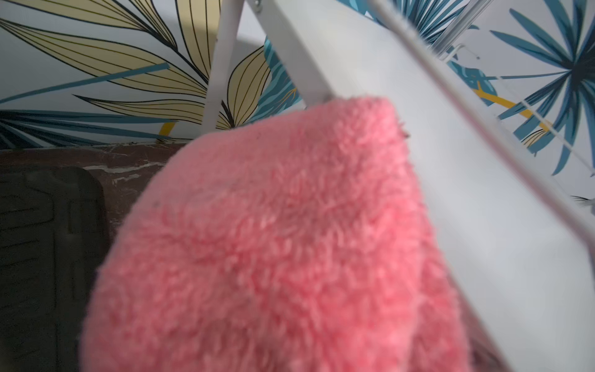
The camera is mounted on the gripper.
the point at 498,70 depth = 53.8 cm
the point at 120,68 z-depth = 29.4 cm
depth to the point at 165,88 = 34.8 cm
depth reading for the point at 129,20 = 26.0 cm
